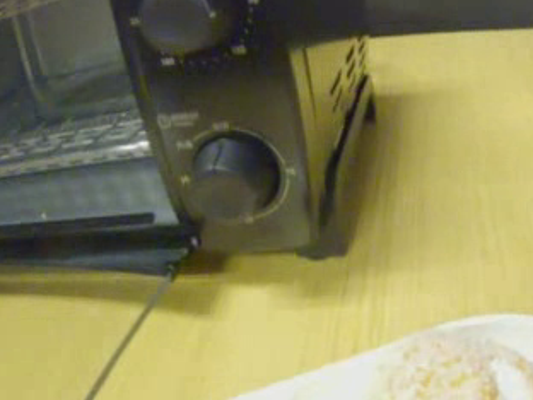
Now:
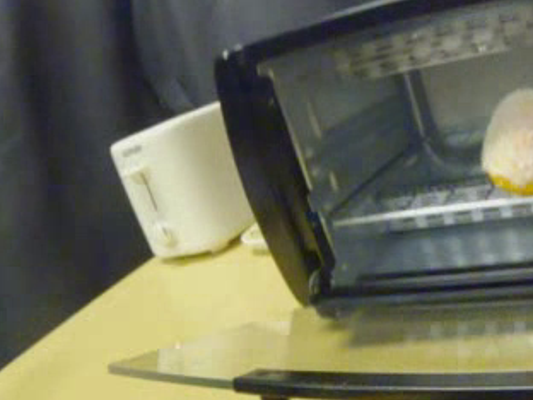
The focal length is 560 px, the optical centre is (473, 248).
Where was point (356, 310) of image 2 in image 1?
out of view
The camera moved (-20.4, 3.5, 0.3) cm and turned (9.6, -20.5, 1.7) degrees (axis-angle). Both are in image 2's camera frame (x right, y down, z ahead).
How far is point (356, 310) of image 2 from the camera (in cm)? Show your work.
Same point in image 1: out of view, so can't triangulate
Depth by eye ≈ 32.6 cm
